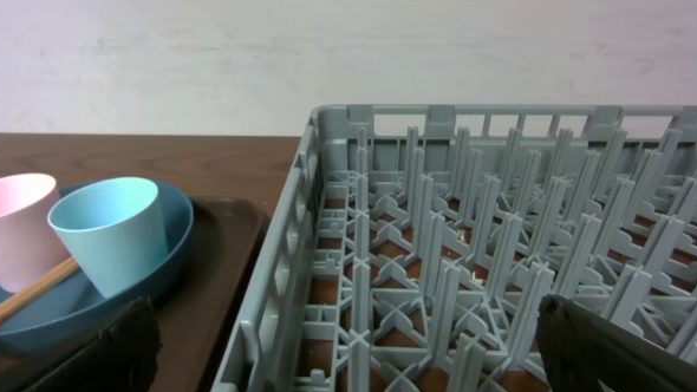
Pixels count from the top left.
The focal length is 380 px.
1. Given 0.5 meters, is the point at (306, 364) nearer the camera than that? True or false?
true
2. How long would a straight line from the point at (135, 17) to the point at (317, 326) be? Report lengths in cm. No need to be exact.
52 centimeters
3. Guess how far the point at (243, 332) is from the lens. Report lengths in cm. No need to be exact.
18 centimeters
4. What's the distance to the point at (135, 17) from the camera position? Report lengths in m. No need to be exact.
0.54 meters
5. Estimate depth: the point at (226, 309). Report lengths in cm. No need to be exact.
32 centimeters
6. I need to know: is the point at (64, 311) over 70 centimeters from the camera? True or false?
false
